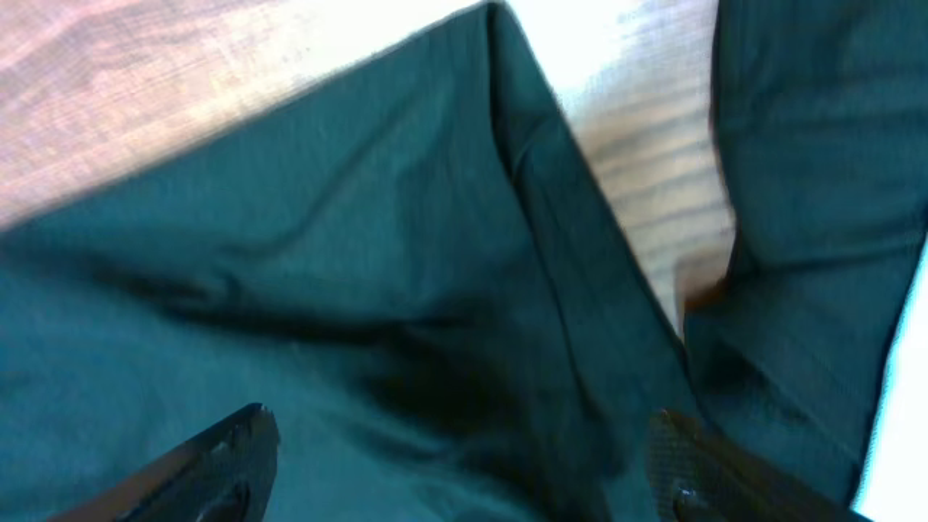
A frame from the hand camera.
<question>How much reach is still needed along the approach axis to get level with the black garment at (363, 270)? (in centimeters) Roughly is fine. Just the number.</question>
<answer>10</answer>
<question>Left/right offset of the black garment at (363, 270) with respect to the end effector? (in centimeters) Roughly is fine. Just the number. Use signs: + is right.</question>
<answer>-4</answer>
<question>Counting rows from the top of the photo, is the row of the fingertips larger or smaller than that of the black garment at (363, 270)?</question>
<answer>larger</answer>
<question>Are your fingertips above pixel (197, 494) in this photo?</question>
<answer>yes</answer>
